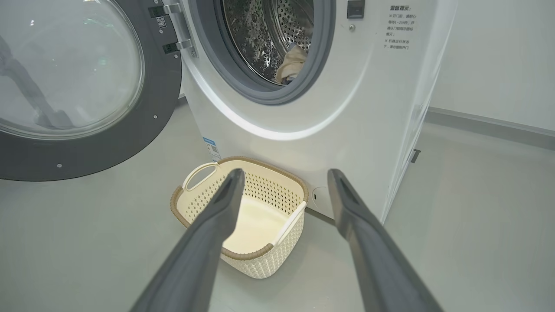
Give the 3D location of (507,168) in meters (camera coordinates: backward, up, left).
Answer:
(-0.640, 0.017, -0.721)

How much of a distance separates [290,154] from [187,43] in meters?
0.341

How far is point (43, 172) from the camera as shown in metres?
0.381

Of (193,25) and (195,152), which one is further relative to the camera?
(195,152)

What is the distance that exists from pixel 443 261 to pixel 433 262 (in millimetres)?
20

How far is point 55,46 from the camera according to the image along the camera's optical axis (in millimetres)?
327

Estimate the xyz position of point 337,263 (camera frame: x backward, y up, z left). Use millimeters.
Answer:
(-483, -204, -136)

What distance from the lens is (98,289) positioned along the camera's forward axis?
477 mm

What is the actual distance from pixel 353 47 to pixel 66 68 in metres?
0.468

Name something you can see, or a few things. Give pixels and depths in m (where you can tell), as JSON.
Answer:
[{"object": "clothes", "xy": [290, 65], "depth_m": 0.498}, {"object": "grey gasket", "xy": [321, 65], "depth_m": 0.348}, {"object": "perforated steel drum", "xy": [259, 39]}]

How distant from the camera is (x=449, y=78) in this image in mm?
736

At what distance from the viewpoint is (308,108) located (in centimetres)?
40.9

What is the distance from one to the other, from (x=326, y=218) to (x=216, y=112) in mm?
398

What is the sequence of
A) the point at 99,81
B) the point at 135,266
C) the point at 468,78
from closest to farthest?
the point at 99,81
the point at 135,266
the point at 468,78

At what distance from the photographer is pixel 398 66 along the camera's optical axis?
10.72 inches

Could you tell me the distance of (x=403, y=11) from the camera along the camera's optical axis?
23.9cm

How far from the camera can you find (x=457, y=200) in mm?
577

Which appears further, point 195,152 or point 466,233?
point 195,152
